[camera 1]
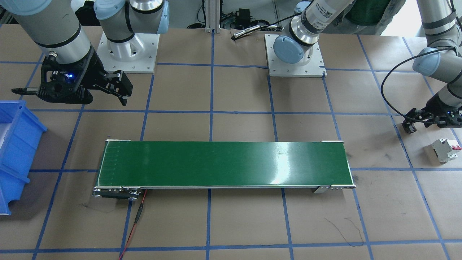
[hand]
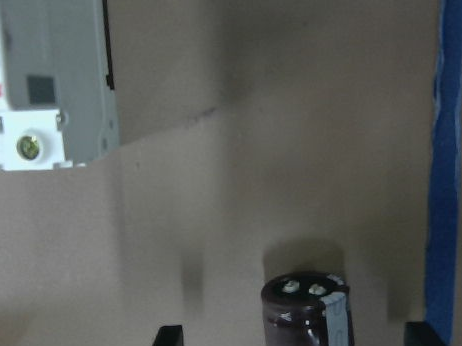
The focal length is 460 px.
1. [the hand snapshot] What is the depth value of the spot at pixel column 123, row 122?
6.6 inches
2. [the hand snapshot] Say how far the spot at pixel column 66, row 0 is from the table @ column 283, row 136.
3.2 inches
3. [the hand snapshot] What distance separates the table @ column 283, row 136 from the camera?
6.5 inches
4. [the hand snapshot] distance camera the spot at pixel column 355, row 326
6.8 inches
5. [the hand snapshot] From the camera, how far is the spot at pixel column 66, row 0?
5.2 inches
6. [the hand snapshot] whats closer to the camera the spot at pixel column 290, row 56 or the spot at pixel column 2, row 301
the spot at pixel column 290, row 56
